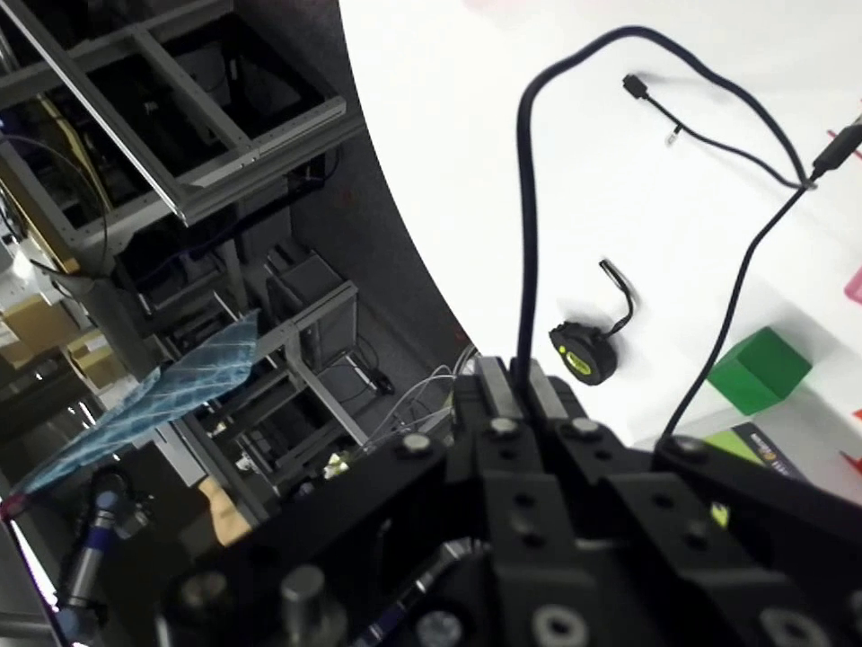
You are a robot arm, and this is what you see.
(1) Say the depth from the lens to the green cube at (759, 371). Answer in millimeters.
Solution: Depth: 573 millimeters.
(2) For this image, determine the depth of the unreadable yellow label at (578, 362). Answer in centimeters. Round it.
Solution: I'd estimate 82 centimeters.
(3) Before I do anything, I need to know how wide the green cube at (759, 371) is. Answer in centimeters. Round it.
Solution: Approximately 7 centimeters.
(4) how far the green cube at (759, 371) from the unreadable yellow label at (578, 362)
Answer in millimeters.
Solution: Close to 265 millimeters.
